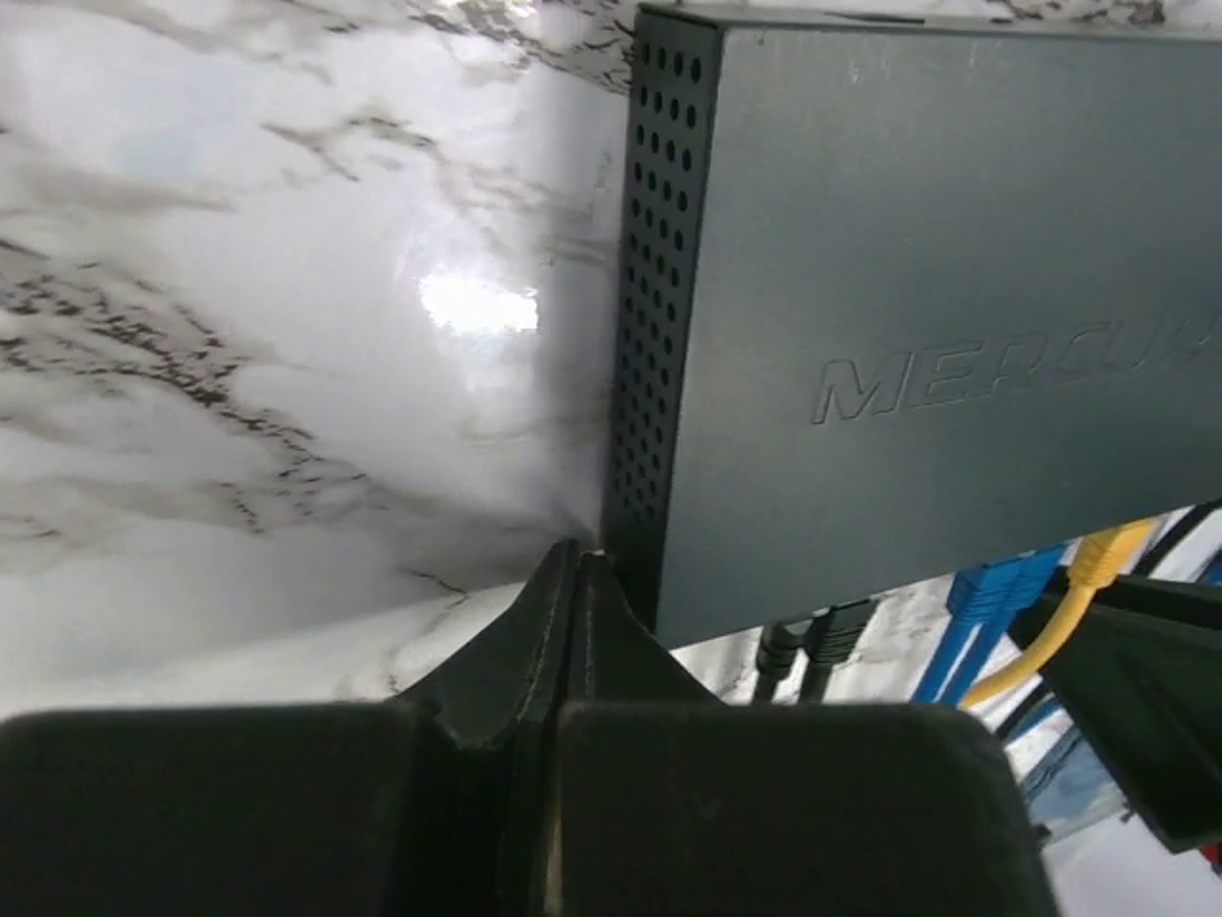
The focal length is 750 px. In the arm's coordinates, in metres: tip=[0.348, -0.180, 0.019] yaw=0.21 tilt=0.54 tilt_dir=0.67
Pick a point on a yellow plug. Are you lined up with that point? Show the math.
Yellow plug: at (1104, 553)
Spot straight below the gripper: (576, 550)
Gap right in the image ≈ 0.139 m
Gap up in the image ≈ -0.035 m
Image right, in the arm's axes = (cos(yaw), sin(yaw)) = (cos(0.21), sin(0.21)) = (0.978, 0.208)
Image up, in the arm's axes = (-sin(yaw), cos(yaw)) = (-0.208, 0.978)
Move = gap right × image right + gap up × image up = 0.139 × (0.978, 0.208) + (-0.035) × (-0.208, 0.978) = (0.143, -0.005) m
Target = tip + move = (0.348, -0.180) + (0.143, -0.005) = (0.491, -0.185) m
Length of the move = √(0.143² + (-0.005)²) = 0.143 m
Lined up (within 0.02 m)? 0.143 ≥ 0.02, so no
